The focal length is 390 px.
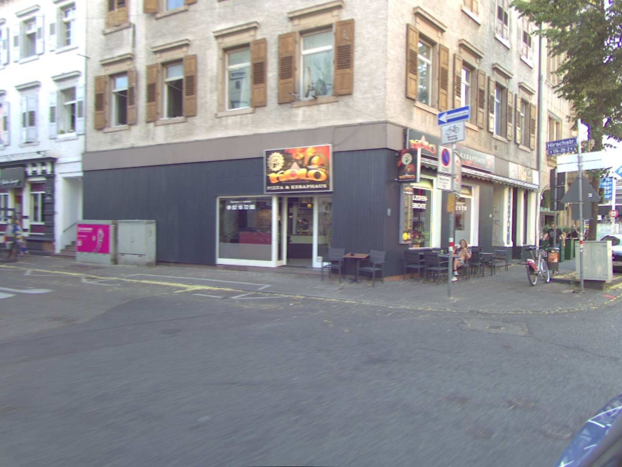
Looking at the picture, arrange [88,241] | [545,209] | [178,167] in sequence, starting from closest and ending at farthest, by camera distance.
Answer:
[178,167] → [88,241] → [545,209]

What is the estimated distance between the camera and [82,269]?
502 inches

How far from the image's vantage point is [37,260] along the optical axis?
15009mm

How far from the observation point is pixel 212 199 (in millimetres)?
12965

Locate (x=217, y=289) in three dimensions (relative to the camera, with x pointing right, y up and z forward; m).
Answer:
(-2.34, -1.35, 9.52)

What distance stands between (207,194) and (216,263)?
227 cm

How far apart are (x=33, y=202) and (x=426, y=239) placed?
1797cm

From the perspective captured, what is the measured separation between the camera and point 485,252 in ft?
40.3

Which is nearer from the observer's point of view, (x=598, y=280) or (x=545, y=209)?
(x=598, y=280)

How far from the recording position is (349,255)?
10531mm

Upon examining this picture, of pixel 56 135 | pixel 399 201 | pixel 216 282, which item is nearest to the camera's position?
pixel 216 282

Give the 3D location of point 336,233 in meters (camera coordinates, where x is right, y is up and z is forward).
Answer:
(0.72, -0.01, 11.25)

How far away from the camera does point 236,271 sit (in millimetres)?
12470

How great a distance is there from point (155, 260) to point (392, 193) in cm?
885

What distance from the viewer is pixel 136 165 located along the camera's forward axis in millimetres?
14245

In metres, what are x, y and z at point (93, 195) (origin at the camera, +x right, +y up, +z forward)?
(-8.89, 1.50, 15.30)

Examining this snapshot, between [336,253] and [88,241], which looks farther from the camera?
[88,241]

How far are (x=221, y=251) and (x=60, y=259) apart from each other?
7546 millimetres

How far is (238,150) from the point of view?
492 inches

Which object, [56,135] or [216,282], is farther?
[56,135]

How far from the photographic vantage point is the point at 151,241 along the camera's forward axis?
1373cm

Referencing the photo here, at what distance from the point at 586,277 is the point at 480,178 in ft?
17.9

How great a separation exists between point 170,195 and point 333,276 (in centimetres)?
666
